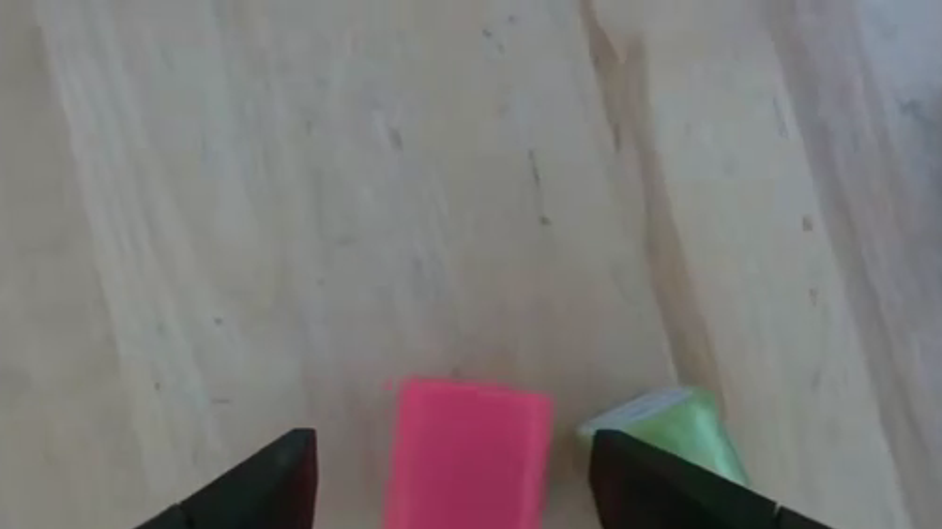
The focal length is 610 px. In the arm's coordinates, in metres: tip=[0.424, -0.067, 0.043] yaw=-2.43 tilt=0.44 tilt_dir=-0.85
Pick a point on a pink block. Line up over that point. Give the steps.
Pink block: at (473, 428)
Spot straight below the gripper: (447, 443)
Offset right in the picture ≈ 0.005 m
Offset up in the picture ≈ 0.002 m
Picture right, in the arm's axes = (cos(yaw), sin(yaw)) = (cos(-2.43), sin(-2.43)) = (-0.757, -0.653)
Picture up, in the arm's axes = (-sin(yaw), cos(yaw)) = (0.653, -0.757)
Move = offset right · picture right + offset up · picture up = 0.005 · (-0.757, -0.653) + 0.002 · (0.653, -0.757) = (-0.002, -0.005) m
Goal = tip + move = (0.424, -0.067) + (-0.002, -0.005) = (0.422, -0.072) m
Distance to move = √((-0.002)² + (-0.005)²) = 0.005 m
Lined up before the move (within 0.02 m)? 0.005 < 0.02, so yes
